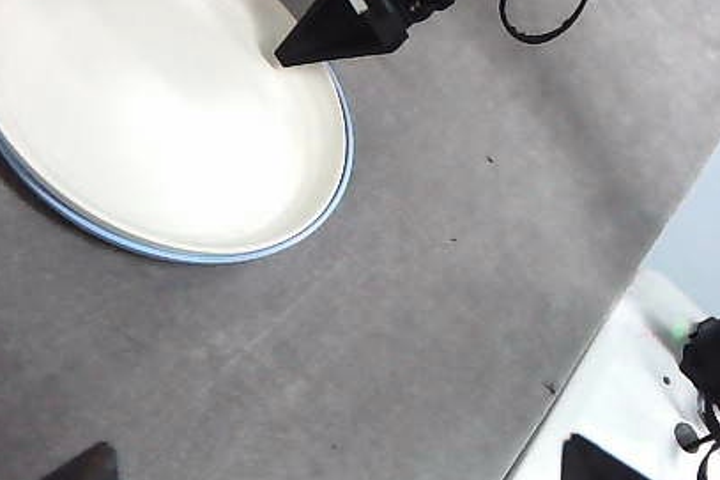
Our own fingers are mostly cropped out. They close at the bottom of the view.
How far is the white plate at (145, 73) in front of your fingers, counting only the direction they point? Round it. 35 cm
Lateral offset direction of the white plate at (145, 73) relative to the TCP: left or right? Left
